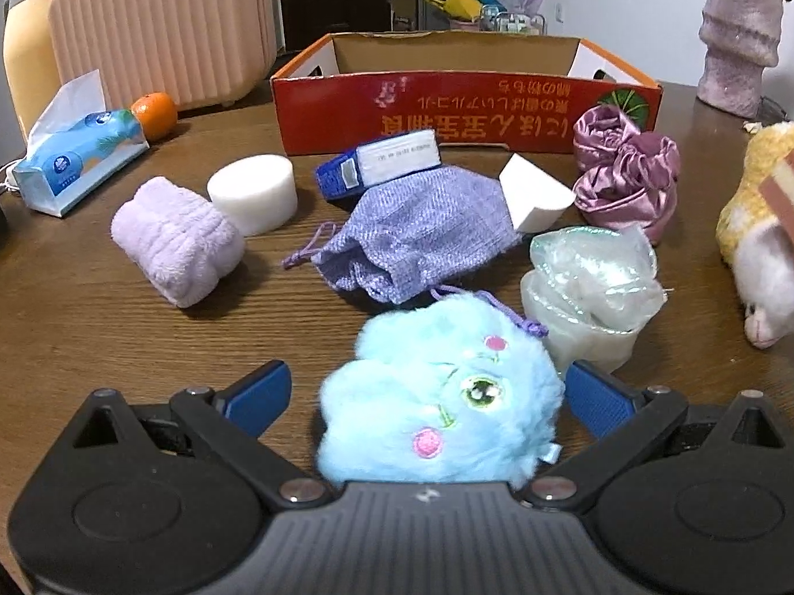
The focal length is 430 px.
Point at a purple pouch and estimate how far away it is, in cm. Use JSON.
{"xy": [417, 231], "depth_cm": 19.4}
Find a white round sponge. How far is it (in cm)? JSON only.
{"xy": [253, 189], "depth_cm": 24.8}
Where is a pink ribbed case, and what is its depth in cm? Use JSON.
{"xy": [177, 18], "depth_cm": 38.0}
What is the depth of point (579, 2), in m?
1.41
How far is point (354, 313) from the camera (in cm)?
21.0
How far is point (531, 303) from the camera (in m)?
0.16
